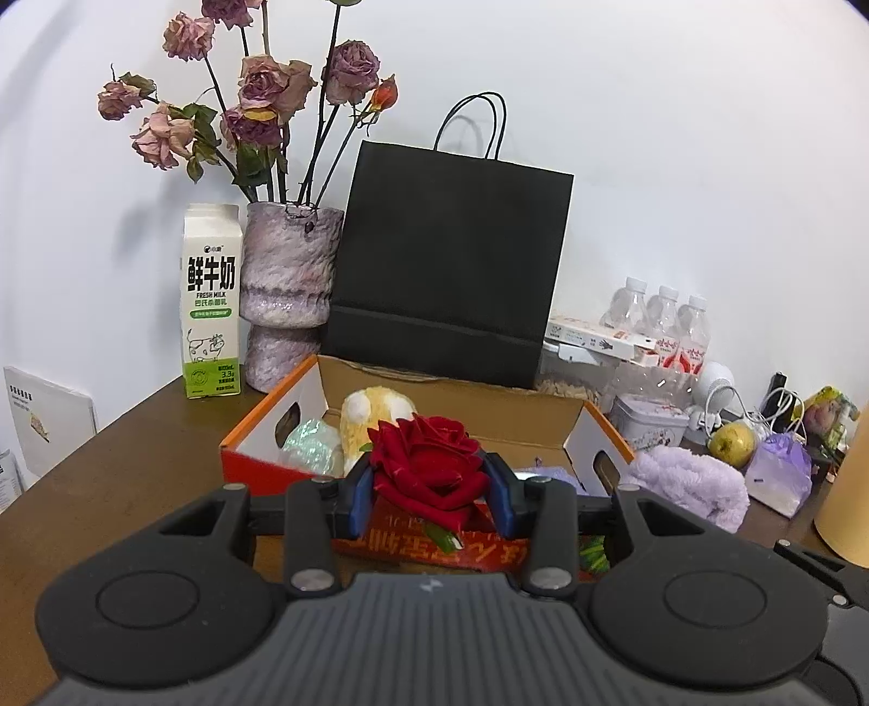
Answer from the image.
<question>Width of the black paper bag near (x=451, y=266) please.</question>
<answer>Maybe 25 centimetres.</answer>
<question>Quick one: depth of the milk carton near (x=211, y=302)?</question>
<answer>Roughly 41 centimetres from the viewpoint.</answer>
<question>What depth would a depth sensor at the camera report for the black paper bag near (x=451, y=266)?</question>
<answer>44 centimetres.</answer>
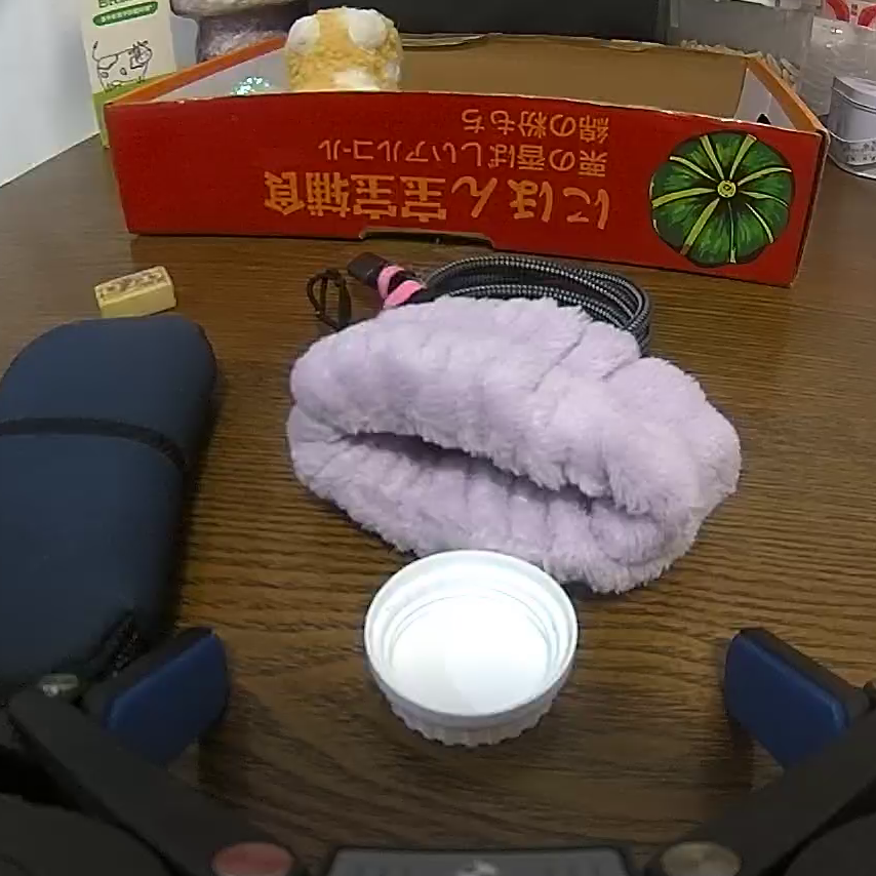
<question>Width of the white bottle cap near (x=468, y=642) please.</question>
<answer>Maybe 4 centimetres.</answer>
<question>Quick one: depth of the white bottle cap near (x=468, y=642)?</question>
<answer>Roughly 14 centimetres from the viewpoint.</answer>
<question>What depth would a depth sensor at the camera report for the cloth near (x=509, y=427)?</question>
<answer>15 centimetres.</answer>
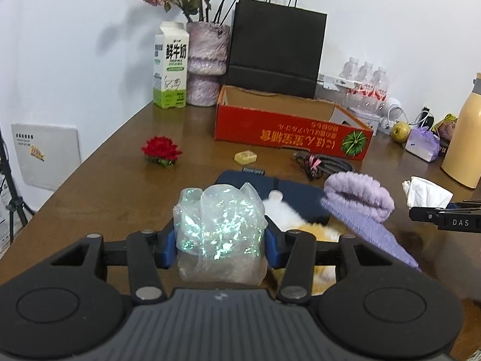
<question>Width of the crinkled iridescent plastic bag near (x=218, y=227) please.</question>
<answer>Maybe 4 centimetres.</answer>
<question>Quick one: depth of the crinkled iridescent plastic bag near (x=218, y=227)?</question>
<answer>Roughly 12 centimetres from the viewpoint.</answer>
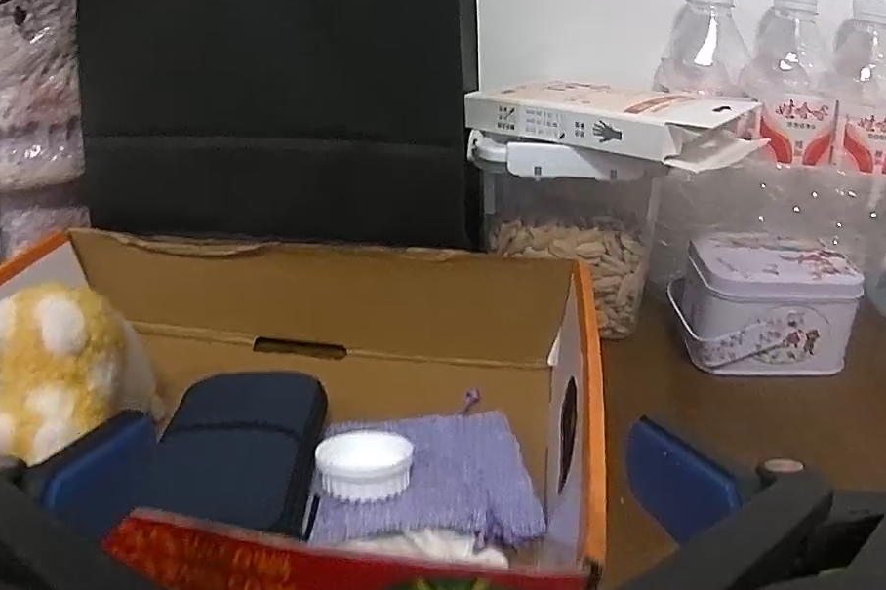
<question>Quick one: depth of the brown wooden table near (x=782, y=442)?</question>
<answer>Roughly 33 centimetres from the viewpoint.</answer>
